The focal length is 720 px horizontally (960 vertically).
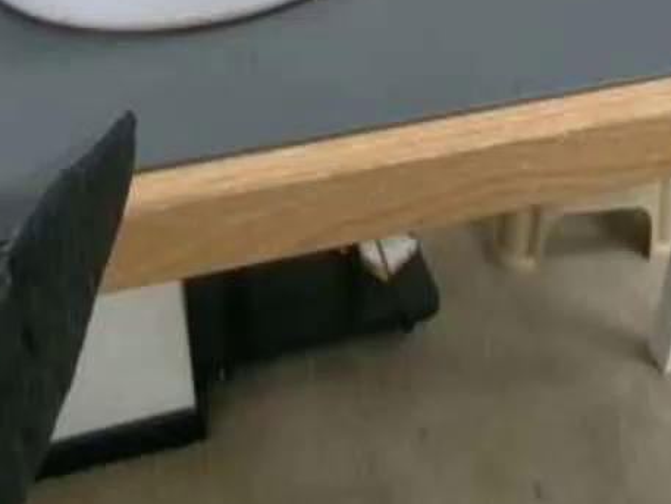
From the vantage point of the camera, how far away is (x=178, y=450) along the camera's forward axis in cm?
115.8

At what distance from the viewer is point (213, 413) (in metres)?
1.204

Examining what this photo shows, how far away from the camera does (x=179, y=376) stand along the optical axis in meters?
1.142

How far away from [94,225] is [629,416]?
3.926 feet

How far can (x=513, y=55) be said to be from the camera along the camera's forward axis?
0.277 m

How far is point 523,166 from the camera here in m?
0.253

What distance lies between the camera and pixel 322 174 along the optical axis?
0.779ft

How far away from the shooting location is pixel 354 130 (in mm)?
246

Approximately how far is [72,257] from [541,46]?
0.727 ft

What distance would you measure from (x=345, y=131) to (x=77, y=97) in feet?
0.326

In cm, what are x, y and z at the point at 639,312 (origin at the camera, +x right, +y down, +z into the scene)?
(56.7, 8.3, 133.8)

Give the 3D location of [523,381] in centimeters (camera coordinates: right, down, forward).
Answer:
(31.7, 16.1, 122.5)

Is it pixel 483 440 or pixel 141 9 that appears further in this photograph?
pixel 483 440

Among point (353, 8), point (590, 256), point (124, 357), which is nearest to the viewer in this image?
point (353, 8)

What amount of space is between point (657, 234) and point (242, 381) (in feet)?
2.809

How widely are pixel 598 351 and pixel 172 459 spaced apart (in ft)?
2.416

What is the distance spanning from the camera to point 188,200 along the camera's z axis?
231 millimetres

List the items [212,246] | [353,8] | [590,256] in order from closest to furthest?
1. [212,246]
2. [353,8]
3. [590,256]

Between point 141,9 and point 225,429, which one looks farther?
point 225,429

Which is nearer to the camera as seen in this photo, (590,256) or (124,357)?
(124,357)

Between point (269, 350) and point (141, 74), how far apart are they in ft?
3.265

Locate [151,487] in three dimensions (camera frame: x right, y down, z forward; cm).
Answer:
(-27.7, 26.3, 111.7)

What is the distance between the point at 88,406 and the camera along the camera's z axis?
44.35 inches
